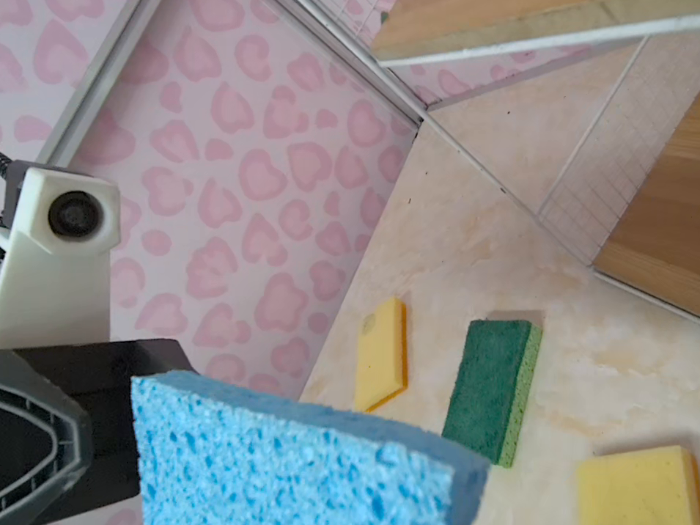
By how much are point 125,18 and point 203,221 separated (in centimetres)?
24.8

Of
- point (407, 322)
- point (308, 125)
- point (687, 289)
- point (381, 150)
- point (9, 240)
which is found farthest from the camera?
point (381, 150)

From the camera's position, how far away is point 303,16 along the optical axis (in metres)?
0.765

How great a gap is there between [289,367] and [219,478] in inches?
27.90

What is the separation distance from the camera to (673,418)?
28.4 cm

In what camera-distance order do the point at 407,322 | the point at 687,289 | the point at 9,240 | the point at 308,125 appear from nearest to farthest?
the point at 9,240 → the point at 687,289 → the point at 407,322 → the point at 308,125

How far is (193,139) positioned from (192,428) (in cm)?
66.5

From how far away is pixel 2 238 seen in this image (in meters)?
0.233

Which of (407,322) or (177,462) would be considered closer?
(177,462)

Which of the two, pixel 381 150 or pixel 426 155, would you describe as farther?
pixel 381 150

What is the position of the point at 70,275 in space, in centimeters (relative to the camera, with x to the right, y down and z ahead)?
(-12.3, 0.6, 24.2)

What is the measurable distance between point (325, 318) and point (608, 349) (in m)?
0.545

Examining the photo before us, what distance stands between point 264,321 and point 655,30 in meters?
0.729

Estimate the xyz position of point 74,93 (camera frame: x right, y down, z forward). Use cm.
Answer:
(-31.9, -18.5, 64.9)

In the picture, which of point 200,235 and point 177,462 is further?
point 200,235

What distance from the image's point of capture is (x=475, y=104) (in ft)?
2.232

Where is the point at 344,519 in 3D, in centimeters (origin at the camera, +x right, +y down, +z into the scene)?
(-0.1, 4.7, 9.5)

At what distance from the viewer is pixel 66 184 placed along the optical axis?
23.3 cm

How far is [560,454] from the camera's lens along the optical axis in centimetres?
34.0

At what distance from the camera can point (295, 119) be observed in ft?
2.610

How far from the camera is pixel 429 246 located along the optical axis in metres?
0.615

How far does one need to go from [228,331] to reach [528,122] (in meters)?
0.510

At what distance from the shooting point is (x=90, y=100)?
0.656 m
